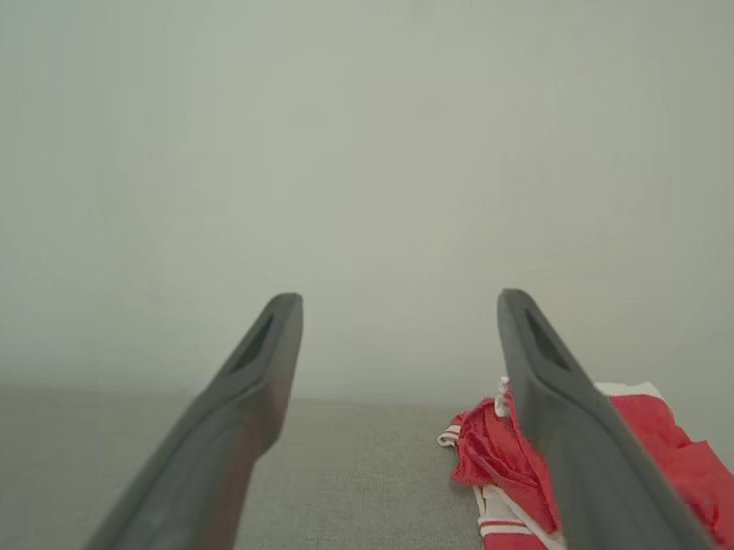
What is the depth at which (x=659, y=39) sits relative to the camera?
1.657 feet

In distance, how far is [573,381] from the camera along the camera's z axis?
0.271 ft

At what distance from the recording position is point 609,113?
1.734 ft

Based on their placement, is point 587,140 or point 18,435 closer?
point 18,435

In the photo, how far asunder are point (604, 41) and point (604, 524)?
57.7 centimetres

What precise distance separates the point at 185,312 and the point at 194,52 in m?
0.289

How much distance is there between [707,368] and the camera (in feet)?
2.005

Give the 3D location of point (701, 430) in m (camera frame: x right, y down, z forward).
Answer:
(0.477, 0.222, 0.638)

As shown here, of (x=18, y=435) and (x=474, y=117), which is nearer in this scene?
(x=18, y=435)

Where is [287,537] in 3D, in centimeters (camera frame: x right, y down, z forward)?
(-5.0, 16.7, 30.9)

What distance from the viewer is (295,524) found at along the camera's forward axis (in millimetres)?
319

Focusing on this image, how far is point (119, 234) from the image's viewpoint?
585 mm

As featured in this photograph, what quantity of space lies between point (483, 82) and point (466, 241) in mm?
175

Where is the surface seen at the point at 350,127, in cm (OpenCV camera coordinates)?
(-1.7, -16.1, 54.3)

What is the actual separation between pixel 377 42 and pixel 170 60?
21.5 centimetres

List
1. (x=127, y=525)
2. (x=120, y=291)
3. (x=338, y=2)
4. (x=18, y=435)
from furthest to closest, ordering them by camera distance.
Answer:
(x=120, y=291), (x=338, y=2), (x=18, y=435), (x=127, y=525)

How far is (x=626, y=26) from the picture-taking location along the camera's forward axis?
19.81 inches

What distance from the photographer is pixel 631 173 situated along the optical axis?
21.49 inches

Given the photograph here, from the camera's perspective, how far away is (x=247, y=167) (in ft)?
1.833

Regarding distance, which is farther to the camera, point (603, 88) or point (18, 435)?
point (603, 88)

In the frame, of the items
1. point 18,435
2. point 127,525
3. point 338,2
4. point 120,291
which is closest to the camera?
point 127,525

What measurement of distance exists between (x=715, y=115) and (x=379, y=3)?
396 mm

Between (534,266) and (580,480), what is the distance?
1.782 ft
